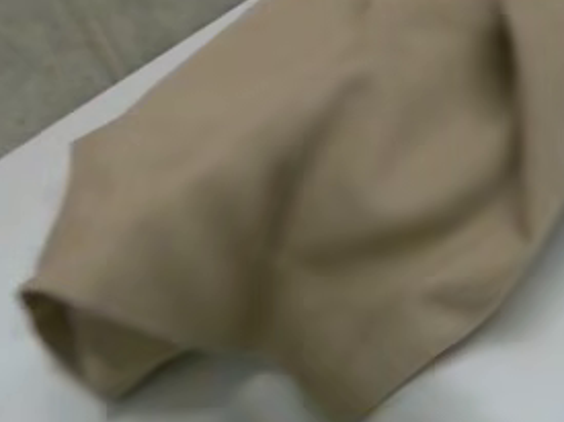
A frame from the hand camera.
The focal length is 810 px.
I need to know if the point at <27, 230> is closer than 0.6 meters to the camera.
Yes.
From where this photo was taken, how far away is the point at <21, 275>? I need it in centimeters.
Maybe 44.0 centimeters.
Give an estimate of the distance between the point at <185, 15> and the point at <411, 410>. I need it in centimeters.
That's roughly 49.6 centimeters.
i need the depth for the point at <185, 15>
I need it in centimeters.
It's 67.1 centimeters away.
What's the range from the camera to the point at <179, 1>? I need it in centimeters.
About 66.4 centimeters from the camera.
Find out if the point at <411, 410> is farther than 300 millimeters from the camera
No.
